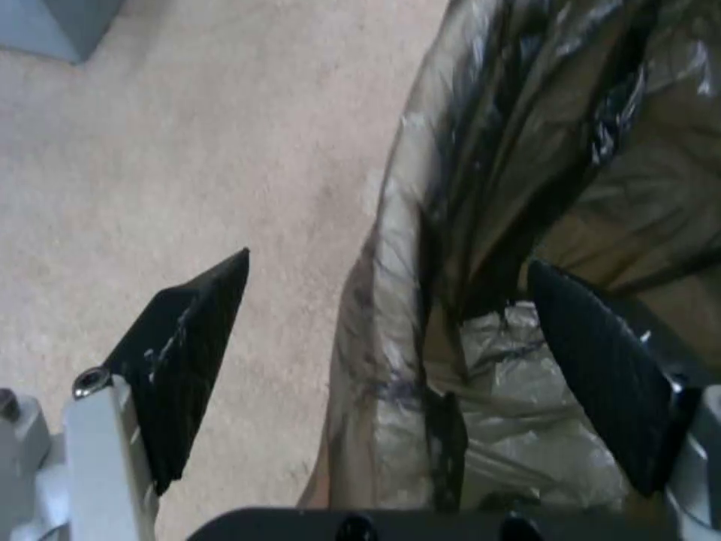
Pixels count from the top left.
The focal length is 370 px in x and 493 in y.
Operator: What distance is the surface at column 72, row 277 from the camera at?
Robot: Approximately 37.6 centimeters.
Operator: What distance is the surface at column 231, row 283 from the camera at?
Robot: Approximately 11.5 centimeters.
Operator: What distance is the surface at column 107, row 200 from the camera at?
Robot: Approximately 40.3 centimeters.
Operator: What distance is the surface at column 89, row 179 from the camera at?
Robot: Approximately 41.2 centimeters.
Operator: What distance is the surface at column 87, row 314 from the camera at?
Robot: Approximately 36.3 centimeters.
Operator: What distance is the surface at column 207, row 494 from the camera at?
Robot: Approximately 31.1 centimeters.
